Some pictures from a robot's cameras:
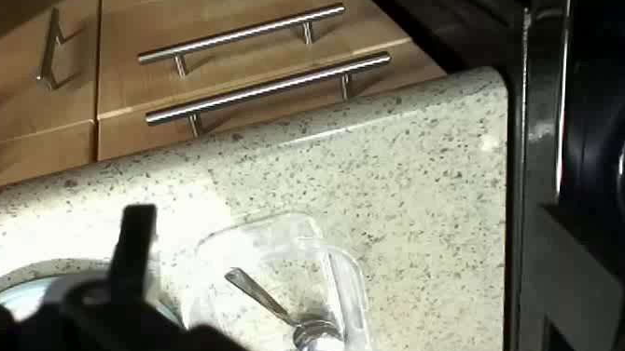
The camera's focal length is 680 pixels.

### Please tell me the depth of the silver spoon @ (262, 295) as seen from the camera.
From the lens, the silver spoon @ (262, 295) is about 53.5 centimetres away.

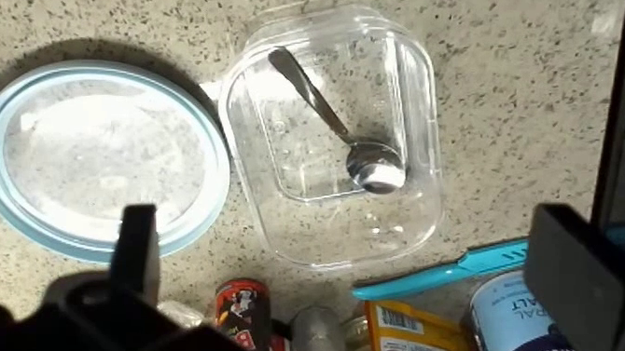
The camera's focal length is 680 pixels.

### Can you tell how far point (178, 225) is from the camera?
Looking through the camera, point (178, 225) is about 53.5 centimetres away.

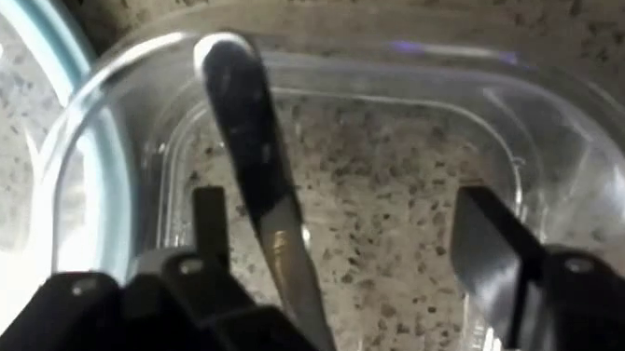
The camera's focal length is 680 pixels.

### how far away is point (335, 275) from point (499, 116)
Between point (499, 116) and point (335, 275), the distance is 6.4 centimetres.

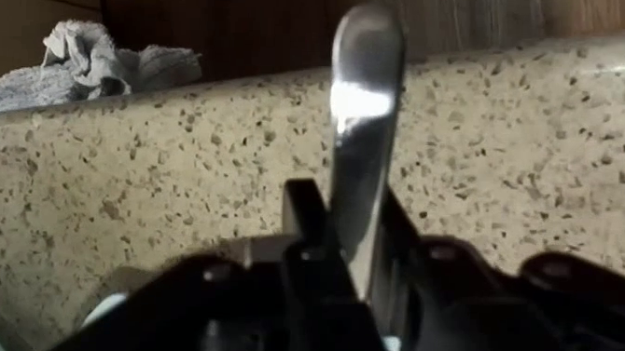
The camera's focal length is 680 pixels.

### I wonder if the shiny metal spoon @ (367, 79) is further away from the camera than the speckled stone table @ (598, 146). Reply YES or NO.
NO.

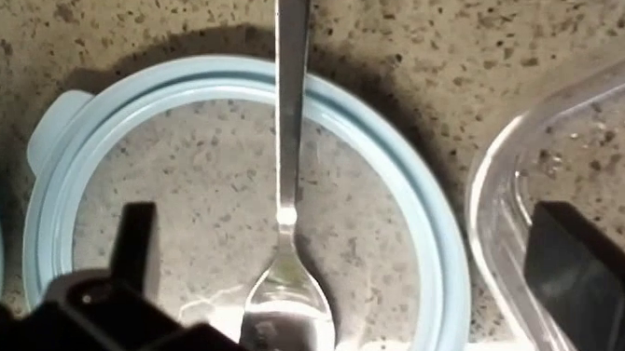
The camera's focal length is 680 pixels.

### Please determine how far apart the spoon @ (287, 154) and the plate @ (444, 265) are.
Taking depth into account, the spoon @ (287, 154) and the plate @ (444, 265) are 7.3 centimetres apart.

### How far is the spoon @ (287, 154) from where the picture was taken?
Along the camera's viewing axis, the spoon @ (287, 154) is 27.1 centimetres out.

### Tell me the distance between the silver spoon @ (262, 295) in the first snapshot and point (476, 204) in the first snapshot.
The real-world distance between the silver spoon @ (262, 295) in the first snapshot and point (476, 204) in the first snapshot is approximately 17.9 centimetres.

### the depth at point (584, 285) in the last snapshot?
The distance between the lens and point (584, 285) in the last snapshot is 14.6 centimetres.

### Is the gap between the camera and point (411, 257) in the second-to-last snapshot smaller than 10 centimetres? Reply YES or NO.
NO.

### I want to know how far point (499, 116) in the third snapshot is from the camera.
Point (499, 116) in the third snapshot is at a depth of 19.3 centimetres.

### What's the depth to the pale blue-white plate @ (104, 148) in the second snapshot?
The pale blue-white plate @ (104, 148) in the second snapshot appears at a camera distance of 48.7 centimetres.

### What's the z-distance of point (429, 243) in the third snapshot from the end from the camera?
Measured from the camera, point (429, 243) in the third snapshot from the end is 20.4 centimetres away.

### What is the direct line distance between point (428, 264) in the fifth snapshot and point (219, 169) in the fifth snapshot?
Taking depth into account, point (428, 264) in the fifth snapshot and point (219, 169) in the fifth snapshot are 9.0 centimetres apart.

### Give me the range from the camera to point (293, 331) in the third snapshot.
By my estimate, point (293, 331) in the third snapshot is 9.9 centimetres from the camera.

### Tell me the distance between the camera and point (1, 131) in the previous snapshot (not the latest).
Point (1, 131) in the previous snapshot (not the latest) has a depth from the camera of 28.8 centimetres.

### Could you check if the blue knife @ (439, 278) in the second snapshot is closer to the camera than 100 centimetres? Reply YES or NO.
YES.

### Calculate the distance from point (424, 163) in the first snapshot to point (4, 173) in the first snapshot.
As the crow flies, point (424, 163) in the first snapshot to point (4, 173) in the first snapshot is 33.2 centimetres.

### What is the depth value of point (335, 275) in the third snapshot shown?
By my estimate, point (335, 275) in the third snapshot shown is 20.6 centimetres from the camera.

